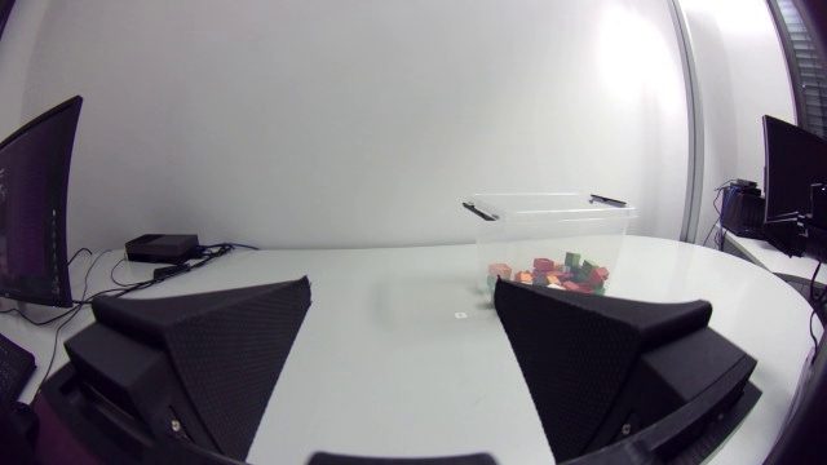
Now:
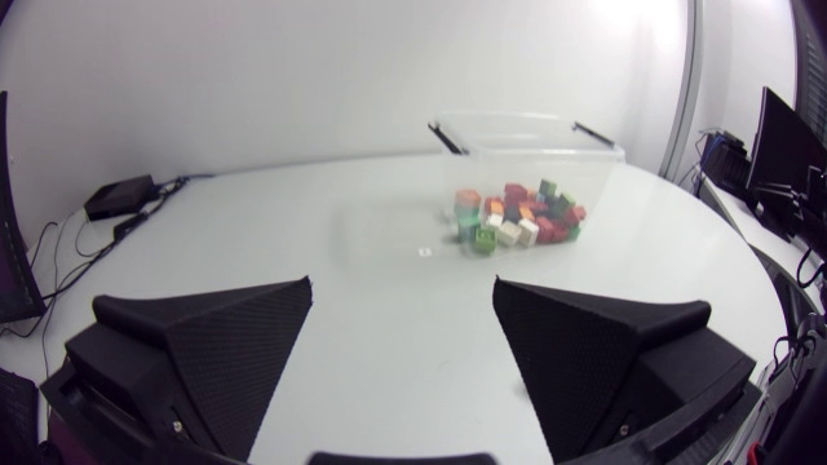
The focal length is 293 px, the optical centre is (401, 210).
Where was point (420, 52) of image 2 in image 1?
[453, 147]
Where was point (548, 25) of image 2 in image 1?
[564, 113]
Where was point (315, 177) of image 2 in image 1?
[357, 258]
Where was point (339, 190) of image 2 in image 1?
[379, 269]
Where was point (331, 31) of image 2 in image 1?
[376, 126]
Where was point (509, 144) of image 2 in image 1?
[535, 220]
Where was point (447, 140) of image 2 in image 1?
[479, 212]
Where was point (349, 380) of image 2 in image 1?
[385, 414]
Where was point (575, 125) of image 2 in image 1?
[592, 197]
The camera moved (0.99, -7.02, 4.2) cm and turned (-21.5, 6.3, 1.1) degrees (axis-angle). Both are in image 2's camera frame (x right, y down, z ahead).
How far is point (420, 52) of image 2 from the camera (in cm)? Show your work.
Same point in image 1: (453, 147)
Lens distortion: too large to triangulate
Depth: about 62.9 cm
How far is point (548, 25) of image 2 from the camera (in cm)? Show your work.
Same point in image 1: (564, 113)
Lens distortion: too large to triangulate
Depth: about 62.3 cm
